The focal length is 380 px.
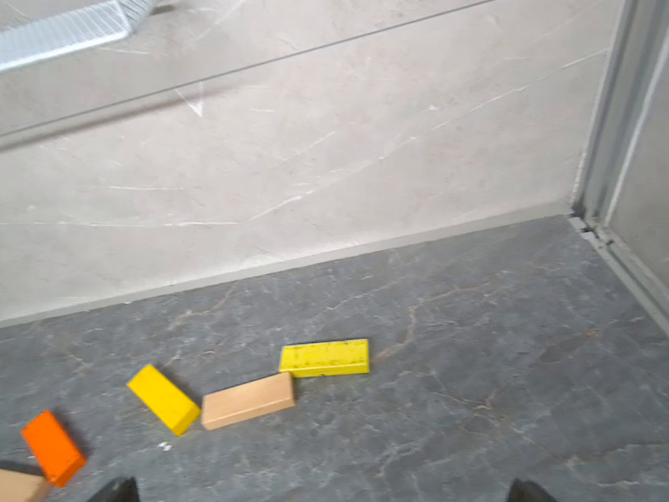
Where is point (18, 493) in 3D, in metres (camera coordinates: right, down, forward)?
(-0.289, 0.207, 0.329)

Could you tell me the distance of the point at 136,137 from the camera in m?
0.43

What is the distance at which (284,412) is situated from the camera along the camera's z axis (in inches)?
13.98

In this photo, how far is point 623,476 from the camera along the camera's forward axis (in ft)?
0.88

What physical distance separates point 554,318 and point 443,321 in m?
0.10

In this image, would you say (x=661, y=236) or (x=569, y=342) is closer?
(x=569, y=342)

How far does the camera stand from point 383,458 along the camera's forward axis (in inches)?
12.10

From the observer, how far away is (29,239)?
506 millimetres

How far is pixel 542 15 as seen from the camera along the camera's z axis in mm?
376

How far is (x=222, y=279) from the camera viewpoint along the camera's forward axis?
1.743ft

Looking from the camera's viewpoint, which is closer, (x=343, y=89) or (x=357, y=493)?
(x=357, y=493)

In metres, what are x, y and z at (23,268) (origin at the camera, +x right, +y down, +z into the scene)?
(-0.440, 0.025, 0.529)

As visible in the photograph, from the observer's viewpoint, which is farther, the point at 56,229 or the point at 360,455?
the point at 56,229

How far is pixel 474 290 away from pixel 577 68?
0.769 ft

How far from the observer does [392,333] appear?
40.1 cm

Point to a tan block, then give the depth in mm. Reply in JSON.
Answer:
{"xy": [248, 401], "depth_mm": 353}

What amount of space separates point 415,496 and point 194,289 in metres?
0.37

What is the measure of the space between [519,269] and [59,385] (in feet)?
1.81
